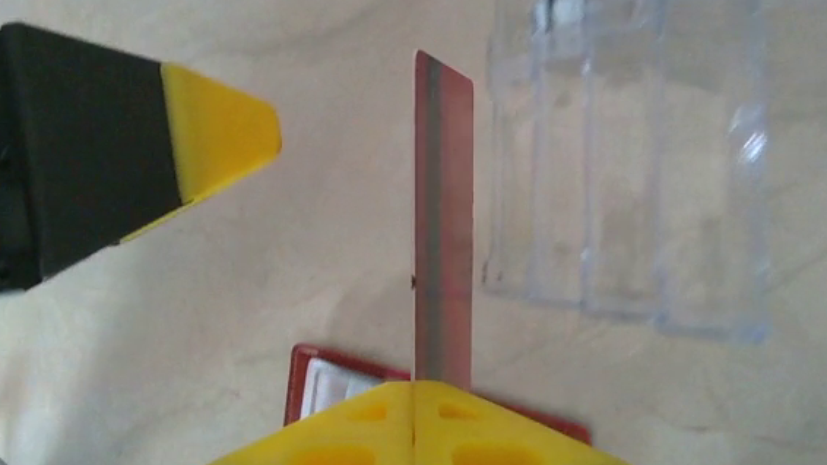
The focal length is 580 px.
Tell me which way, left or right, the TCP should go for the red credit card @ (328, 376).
left
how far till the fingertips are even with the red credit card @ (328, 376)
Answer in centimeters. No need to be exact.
17 cm
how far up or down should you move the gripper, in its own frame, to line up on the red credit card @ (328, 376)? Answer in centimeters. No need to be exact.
15 cm down
